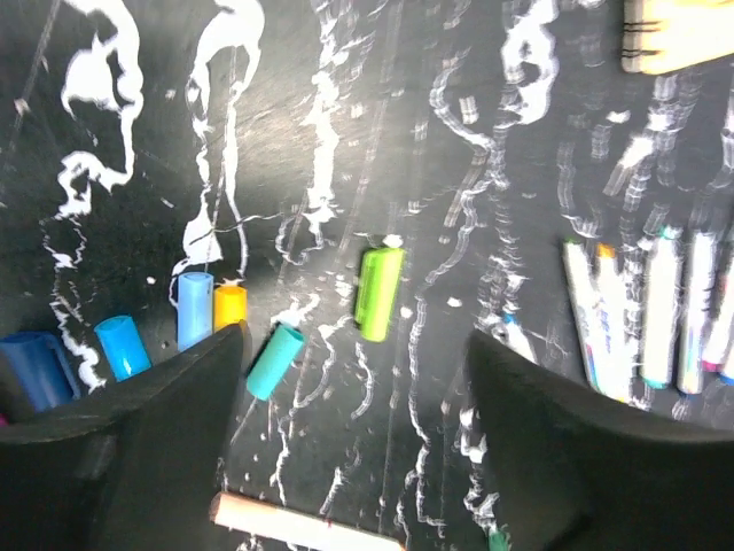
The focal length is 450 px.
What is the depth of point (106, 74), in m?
0.141
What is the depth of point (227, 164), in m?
0.163
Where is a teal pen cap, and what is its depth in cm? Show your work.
Location: (287, 341)
Opposite edges: (253, 394), (295, 328)
Size in the image = √((295 − 253)² + (394 − 328)²) = 78 px
True size ≈ 3.3 cm
Distance = focal length × true size / size in the image = 450 × 3.3 / 78 = 19.0 cm
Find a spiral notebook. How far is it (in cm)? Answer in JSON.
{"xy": [671, 35], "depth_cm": 20.7}
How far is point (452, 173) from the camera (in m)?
0.199
